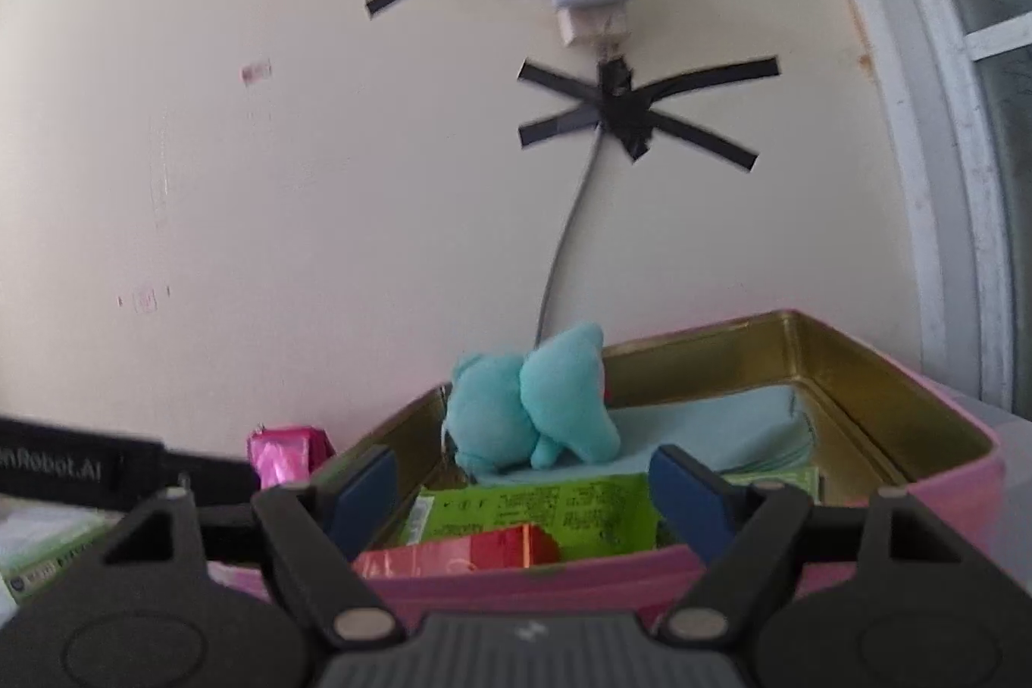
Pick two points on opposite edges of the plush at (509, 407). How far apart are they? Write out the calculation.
Physical size: about 10.1 cm
Edges: (444, 419), (603, 392)
Size in the image = sqrt((603 - 444)^2 + (419 - 392)^2) = 161 px
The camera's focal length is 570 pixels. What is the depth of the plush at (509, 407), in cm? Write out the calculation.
Depth = focal length * physical size / size in the image = 570 * 10.1 / 161 = 35.8 cm
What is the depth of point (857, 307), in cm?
44.8
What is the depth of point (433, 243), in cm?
45.9
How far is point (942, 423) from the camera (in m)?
0.173
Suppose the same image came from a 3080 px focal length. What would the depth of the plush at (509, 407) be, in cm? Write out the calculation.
Depth = focal length * physical size / size in the image = 3080 * 10.1 / 161 = 193.2 cm
